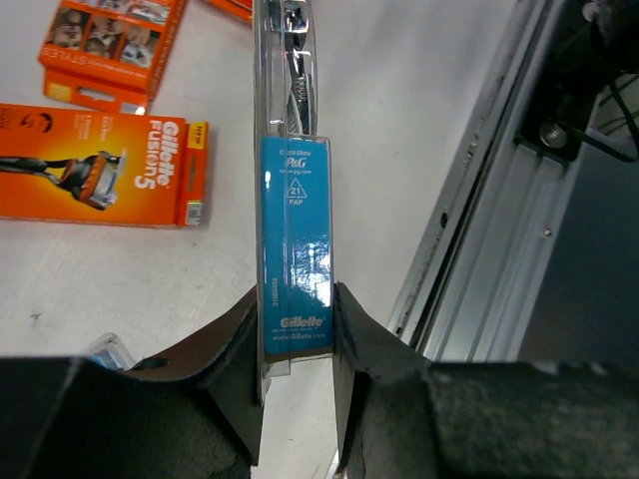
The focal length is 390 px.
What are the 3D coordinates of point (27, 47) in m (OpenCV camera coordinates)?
(-0.277, -0.188, 0.371)

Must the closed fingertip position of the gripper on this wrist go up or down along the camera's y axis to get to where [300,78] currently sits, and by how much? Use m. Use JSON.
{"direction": "up", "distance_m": 0.082}

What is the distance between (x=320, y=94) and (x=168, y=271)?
0.229 meters

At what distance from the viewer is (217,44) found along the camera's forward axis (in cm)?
39.3

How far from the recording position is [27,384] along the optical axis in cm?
3.2

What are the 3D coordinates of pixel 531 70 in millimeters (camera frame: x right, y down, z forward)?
(232, -188, 420)

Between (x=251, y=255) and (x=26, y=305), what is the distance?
0.646ft

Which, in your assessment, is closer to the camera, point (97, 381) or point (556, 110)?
point (97, 381)

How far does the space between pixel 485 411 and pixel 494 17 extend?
52.0cm

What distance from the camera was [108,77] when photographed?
1.152 feet

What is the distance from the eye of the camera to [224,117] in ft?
1.253

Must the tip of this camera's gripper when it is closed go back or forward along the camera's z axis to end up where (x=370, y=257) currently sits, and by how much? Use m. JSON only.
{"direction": "forward", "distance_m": 0.227}

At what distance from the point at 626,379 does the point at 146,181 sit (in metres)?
0.360

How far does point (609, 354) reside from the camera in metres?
0.388

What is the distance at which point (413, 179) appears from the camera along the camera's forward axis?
39.5 cm

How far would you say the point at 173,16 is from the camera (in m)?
0.374

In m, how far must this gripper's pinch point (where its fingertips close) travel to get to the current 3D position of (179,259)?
0.239

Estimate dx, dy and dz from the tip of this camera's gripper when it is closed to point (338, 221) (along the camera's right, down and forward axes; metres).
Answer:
(0.026, -0.039, 0.229)

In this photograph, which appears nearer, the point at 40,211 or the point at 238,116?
the point at 40,211

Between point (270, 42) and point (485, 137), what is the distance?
33.6cm

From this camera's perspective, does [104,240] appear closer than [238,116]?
Yes

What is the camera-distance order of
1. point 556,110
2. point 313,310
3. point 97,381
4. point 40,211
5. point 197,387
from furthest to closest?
point 556,110 > point 40,211 > point 313,310 > point 197,387 > point 97,381

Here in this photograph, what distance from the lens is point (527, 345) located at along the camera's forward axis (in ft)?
1.248

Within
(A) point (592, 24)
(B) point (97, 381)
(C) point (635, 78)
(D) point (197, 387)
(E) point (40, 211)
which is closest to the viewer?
(B) point (97, 381)

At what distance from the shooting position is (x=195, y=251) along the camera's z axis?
0.358 metres

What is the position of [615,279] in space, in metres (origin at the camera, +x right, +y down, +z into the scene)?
(0.309, 0.037, 0.401)

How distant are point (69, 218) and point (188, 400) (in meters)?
0.341
